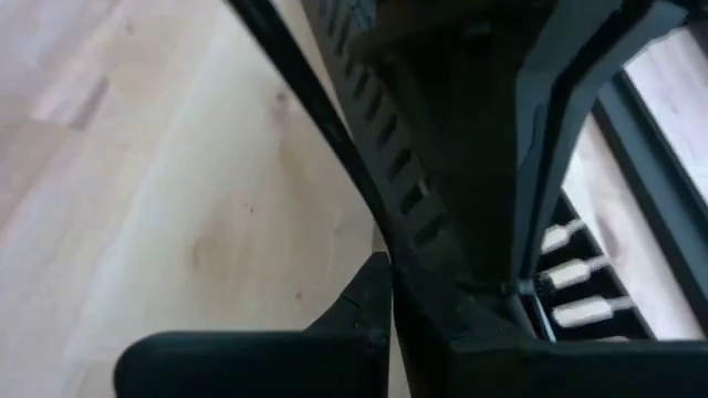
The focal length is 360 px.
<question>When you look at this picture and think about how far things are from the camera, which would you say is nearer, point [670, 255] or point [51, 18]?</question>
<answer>Point [51, 18]</answer>
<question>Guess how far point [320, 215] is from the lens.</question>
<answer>Approx. 14.3 centimeters</answer>
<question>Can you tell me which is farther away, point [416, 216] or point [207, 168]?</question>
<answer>Point [207, 168]</answer>
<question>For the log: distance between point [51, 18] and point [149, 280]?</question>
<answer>Approx. 12.4 centimeters</answer>
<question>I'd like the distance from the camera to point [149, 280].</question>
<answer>Approx. 11.3 centimeters</answer>
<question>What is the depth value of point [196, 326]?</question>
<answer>Approx. 11.1 centimeters</answer>
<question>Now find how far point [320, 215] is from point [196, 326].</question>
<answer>Approx. 5.9 centimeters</answer>
